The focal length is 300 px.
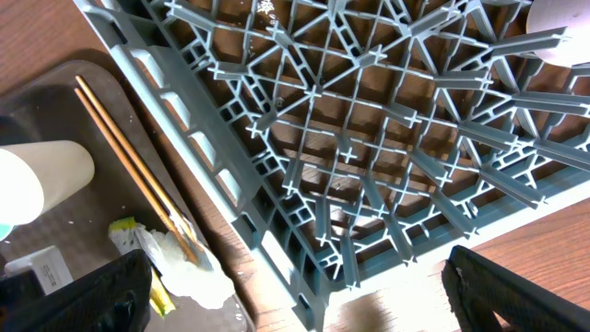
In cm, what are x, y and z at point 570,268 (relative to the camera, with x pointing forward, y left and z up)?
(33.5, -31.4, -11.8)

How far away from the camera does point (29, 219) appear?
0.913ft

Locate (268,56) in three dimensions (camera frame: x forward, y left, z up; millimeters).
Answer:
(296, 23, 107)

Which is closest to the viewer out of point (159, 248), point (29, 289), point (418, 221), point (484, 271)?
point (484, 271)

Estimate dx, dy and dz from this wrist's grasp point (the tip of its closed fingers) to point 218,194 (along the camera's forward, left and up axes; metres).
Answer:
(0.147, 0.060, 0.011)

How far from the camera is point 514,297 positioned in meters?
0.066

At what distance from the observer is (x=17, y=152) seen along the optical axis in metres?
0.268

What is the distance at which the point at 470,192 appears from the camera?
1.026 ft

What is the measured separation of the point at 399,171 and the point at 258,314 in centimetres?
26.0

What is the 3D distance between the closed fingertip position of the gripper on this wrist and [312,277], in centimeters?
25.3

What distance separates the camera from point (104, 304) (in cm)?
7.4

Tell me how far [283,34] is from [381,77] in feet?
0.344

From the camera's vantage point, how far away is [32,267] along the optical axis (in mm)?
247

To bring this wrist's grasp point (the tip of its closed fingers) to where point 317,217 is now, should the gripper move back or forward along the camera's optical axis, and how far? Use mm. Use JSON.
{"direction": "forward", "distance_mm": 203}

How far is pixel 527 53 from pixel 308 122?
206 mm

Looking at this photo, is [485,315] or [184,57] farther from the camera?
[184,57]

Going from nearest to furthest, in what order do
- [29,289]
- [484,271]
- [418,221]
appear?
[484,271], [29,289], [418,221]

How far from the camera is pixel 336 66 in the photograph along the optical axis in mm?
293

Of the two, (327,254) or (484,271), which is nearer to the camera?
(484,271)

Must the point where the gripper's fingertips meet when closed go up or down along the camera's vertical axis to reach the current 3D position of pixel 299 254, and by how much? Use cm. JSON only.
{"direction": "down", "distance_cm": 6.5}

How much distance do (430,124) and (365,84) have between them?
7.9cm

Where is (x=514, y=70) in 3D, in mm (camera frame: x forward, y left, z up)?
(282, -212, 90)

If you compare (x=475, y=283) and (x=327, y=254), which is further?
(x=327, y=254)

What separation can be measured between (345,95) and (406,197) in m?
0.131

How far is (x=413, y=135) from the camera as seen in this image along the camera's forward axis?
0.307 m

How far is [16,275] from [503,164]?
17.89 inches

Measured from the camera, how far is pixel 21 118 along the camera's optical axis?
34.5cm
